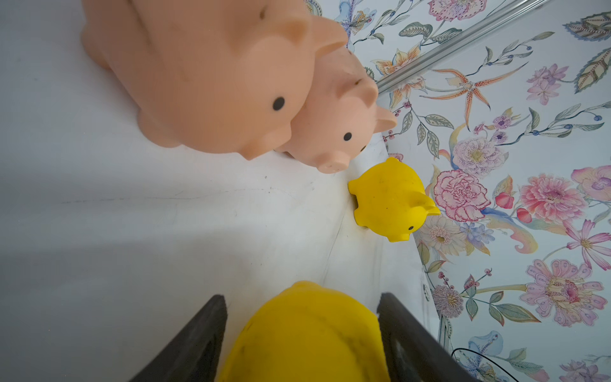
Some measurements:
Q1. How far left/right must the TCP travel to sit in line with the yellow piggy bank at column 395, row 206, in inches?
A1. Right 5.1 in

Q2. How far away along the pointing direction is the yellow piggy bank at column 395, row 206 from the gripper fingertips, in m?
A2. 0.190 m

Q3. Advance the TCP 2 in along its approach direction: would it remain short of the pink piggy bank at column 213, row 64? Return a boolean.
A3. False

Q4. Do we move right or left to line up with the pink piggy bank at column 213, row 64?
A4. Left

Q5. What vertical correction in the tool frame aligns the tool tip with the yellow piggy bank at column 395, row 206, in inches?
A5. Down 2.7 in

